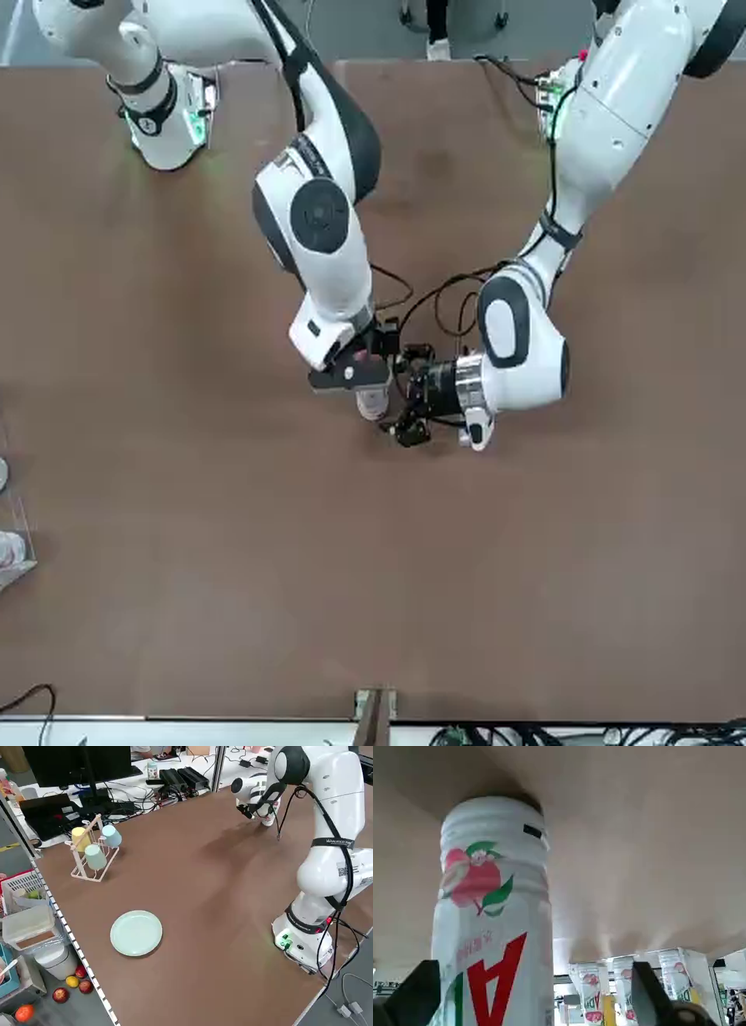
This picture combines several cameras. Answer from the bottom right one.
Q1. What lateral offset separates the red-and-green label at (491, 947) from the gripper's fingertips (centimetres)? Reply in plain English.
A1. To be in line with the red-and-green label at (491, 947), the fingertips should slide 2.1 centimetres left.

